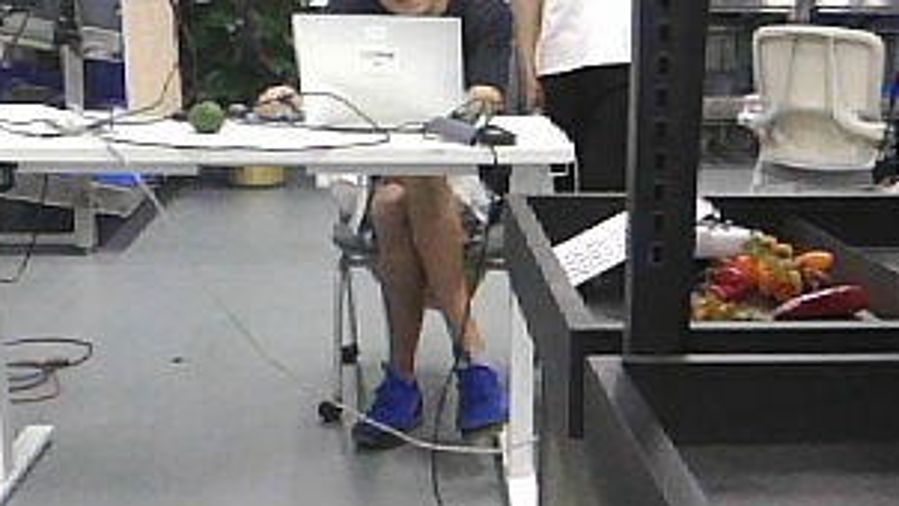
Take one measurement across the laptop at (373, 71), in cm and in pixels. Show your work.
Physical span ≈ 31.5 cm
Opposite edges: (299, 71), (462, 71)
Span in pixels = 462 - 299 = 163 px
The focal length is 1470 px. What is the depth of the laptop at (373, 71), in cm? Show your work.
Depth = focal length · physical span / span in pixels = 1470 · 31.5 / 163 = 284.1 cm
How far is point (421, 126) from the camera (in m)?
2.831
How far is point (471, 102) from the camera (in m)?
3.041
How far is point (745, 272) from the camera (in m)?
1.679
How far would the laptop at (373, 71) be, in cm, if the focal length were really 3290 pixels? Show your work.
Depth = focal length · physical span / span in pixels = 3290 · 31.5 / 163 = 635.8 cm
